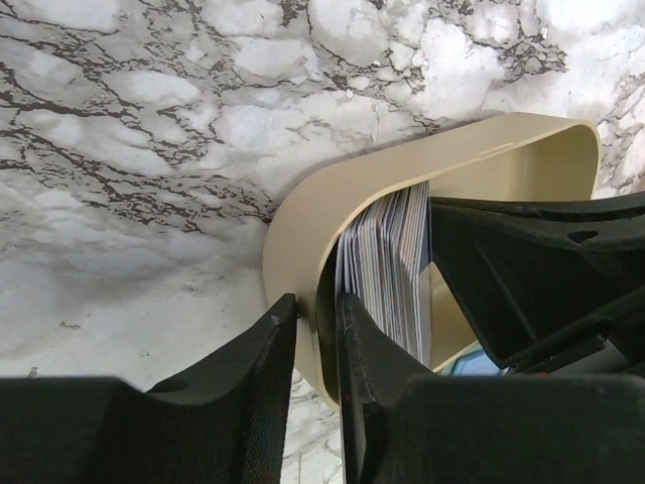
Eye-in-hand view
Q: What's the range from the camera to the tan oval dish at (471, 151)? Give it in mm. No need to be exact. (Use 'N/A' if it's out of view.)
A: It's about 172 mm away.
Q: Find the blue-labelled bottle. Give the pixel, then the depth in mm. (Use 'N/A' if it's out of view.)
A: N/A
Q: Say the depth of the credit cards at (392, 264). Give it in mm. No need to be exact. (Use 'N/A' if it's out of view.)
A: About 170 mm.
